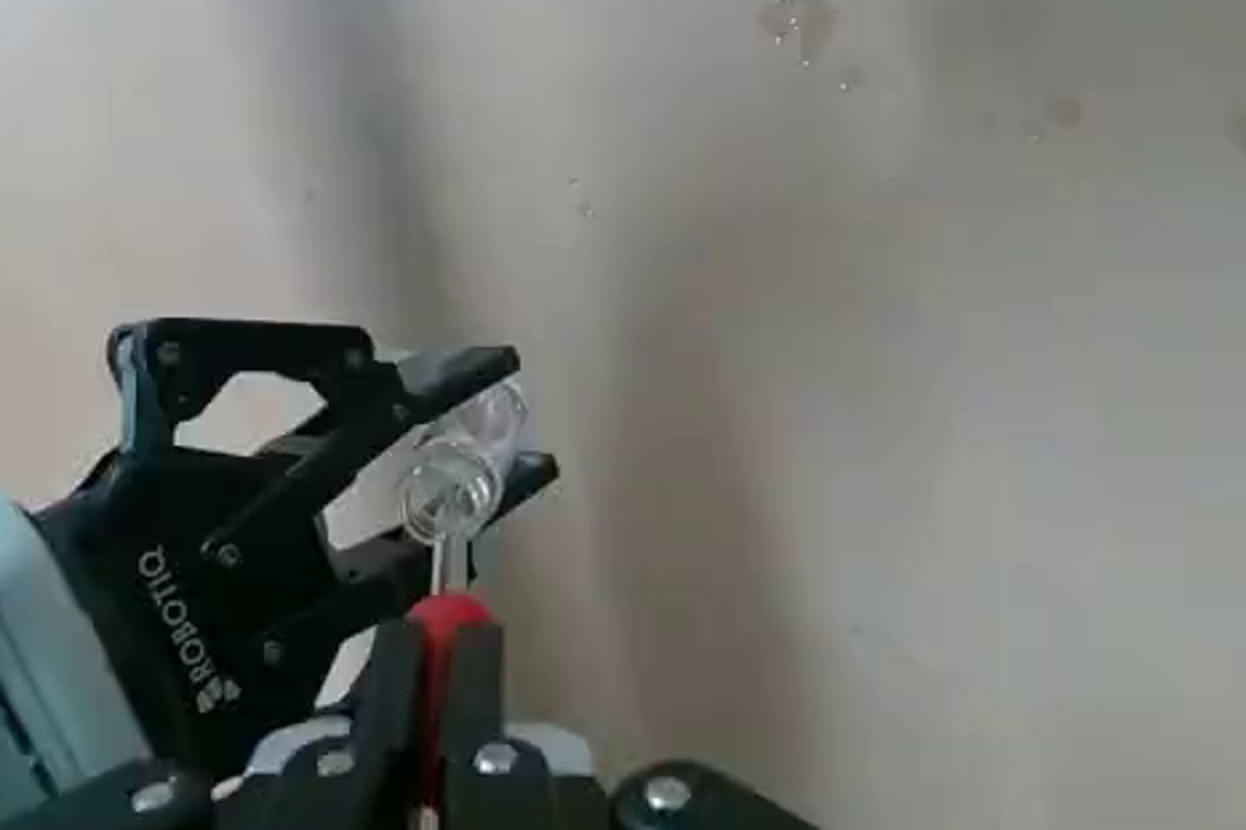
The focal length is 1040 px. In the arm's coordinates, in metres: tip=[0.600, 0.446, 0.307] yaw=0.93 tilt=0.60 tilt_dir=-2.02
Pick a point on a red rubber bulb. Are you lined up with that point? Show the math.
Red rubber bulb: pixel (449, 617)
Going straight down, the gripper lands at: (923, 305)
Offset right in the image ≈ 0.003 m
Offset up in the image ≈ 0.012 m (as if seen from straight overhead; perspective puts the point's pixel below the landing spot)
Image right, in the arm's axes = (cos(yaw), sin(yaw)) = (cos(0.93), sin(0.93)) = (0.598, 0.802)
Image up, in the arm's axes = (-sin(yaw), cos(yaw)) = (-0.802, 0.598)
Move = offset right · image right + offset up · image up = 0.003 · (0.598, 0.802) + 0.012 · (-0.802, 0.598) = (-0.008, 0.010) m
Goal = tip + move = (0.600, 0.446) + (-0.008, 0.010) = (0.592, 0.456) m
Length of the move = √((-0.008)² + 0.010²) = 0.013 m
Lined up (within 0.02 m)? 0.013 < 0.02, so yes
